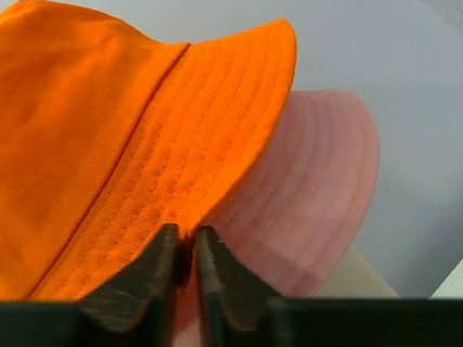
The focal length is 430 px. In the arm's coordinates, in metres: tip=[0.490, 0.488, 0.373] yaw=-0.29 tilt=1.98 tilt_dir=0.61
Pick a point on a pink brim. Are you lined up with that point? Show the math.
Pink brim: at (293, 217)
Where the gripper would land if lowered vertically: (180, 227)
Gap right in the image ≈ 0.025 m
Gap up in the image ≈ 0.017 m
Image right, in the arm's axes = (cos(yaw), sin(yaw)) = (cos(-0.29), sin(-0.29)) = (0.958, -0.286)
Image up, in the arm's axes = (-sin(yaw), cos(yaw)) = (0.286, 0.958)
Move = gap right * image right + gap up * image up = 0.025 * (0.958, -0.286) + 0.017 * (0.286, 0.958) = (0.029, 0.009) m
New position = tip + move = (0.490, 0.488) + (0.029, 0.009) = (0.519, 0.497) m
Length of the move = sqrt(0.029^2 + 0.009^2) = 0.030 m
Lined up (within 0.02 m)? 0.030 >= 0.02, so no
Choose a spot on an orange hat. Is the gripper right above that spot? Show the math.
Orange hat: at (68, 133)
Where the gripper would land if lowered vertically: (180, 227)
Gap right in the image ≈ -0.001 m
Gap up in the image ≈ 0.030 m
Image right, in the arm's axes = (cos(yaw), sin(yaw)) = (cos(-0.29), sin(-0.29)) = (0.958, -0.286)
Image up, in the arm's axes = (-sin(yaw), cos(yaw)) = (0.286, 0.958)
Move = gap right * image right + gap up * image up = -0.001 * (0.958, -0.286) + 0.030 * (0.286, 0.958) = (0.008, 0.029) m
New position = tip + move = (0.490, 0.488) + (0.008, 0.029) = (0.498, 0.517) m
Length of the move = sqrt(0.008^2 + 0.029^2) = 0.030 m
Lined up (within 0.02 m)? 0.030 >= 0.02, so no
